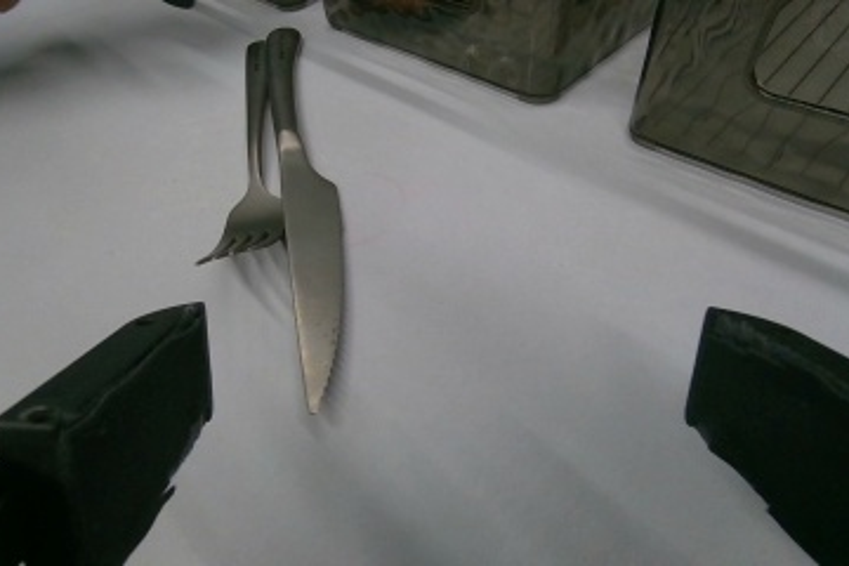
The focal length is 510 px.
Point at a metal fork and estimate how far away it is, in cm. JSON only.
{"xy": [255, 220], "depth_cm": 18.8}
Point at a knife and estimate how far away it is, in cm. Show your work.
Pixel: (310, 201)
Edges: (286, 222), (340, 216)
Size in pixels = √((340 - 286)² + (222 - 216)²) = 54 px
True size ≈ 1.9 cm
Depth = focal length · true size / size in pixels = 510 · 1.9 / 54 = 17.9 cm
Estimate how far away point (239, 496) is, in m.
0.13
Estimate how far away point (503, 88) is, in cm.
22.5
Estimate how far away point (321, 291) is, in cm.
16.1
